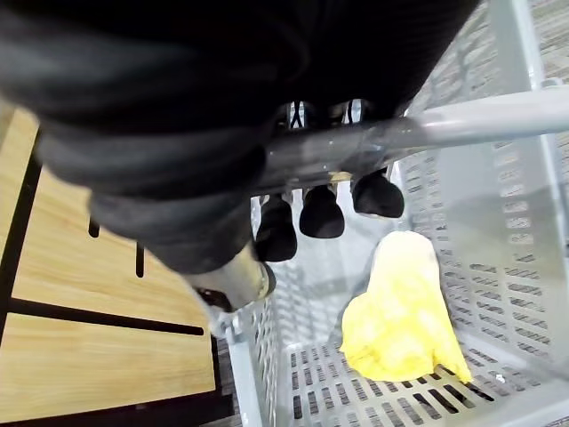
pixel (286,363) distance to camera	31 cm
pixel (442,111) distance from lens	8 cm
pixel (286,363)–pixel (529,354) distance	23 cm
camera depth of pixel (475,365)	26 cm
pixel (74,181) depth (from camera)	5 cm
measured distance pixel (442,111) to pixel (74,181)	10 cm
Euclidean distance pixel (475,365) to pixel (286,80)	32 cm
